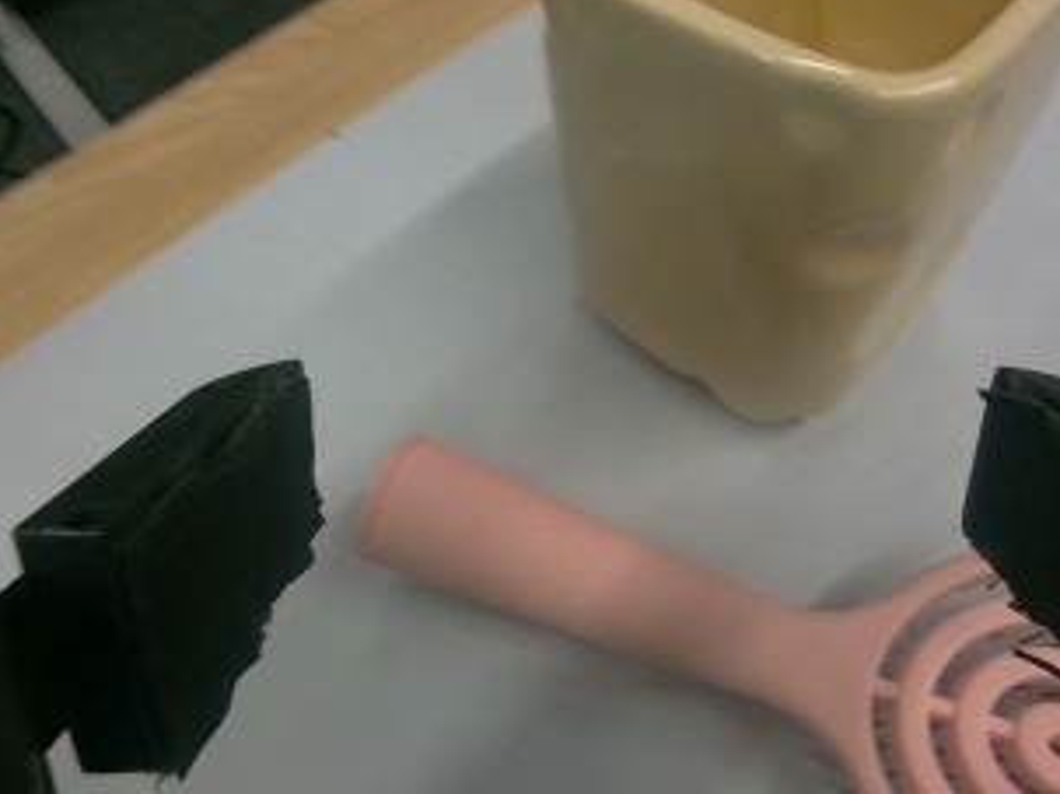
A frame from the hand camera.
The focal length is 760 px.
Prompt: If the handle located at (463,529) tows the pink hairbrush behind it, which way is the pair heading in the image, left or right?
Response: Left.

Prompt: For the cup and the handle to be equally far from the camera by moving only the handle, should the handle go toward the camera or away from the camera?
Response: Toward the camera.

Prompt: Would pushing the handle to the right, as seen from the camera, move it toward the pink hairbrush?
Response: Yes.

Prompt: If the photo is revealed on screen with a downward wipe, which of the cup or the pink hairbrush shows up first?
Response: The cup.

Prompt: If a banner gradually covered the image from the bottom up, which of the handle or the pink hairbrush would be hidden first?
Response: The pink hairbrush.

